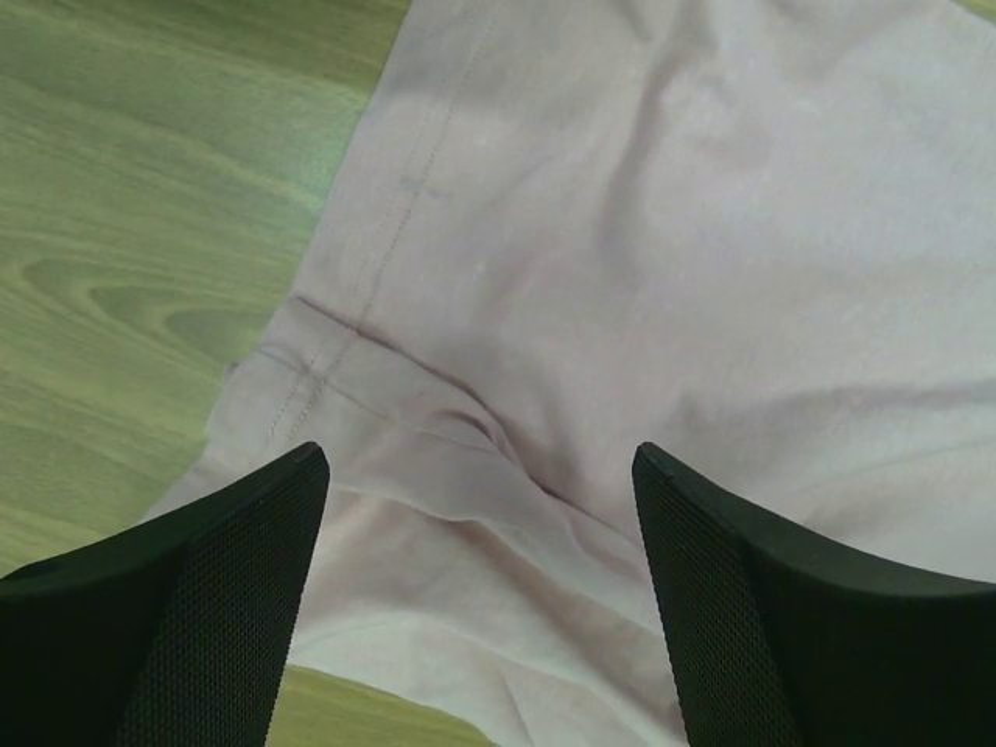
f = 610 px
Estimate the left/right move needed to align the gripper with the cloth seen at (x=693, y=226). (in millimetres) Answer in a sentence. Measured left/right from the fingertips, the cloth sits 69 mm right.
After going 46 mm forward, am I still short of the cloth? True or false? True.
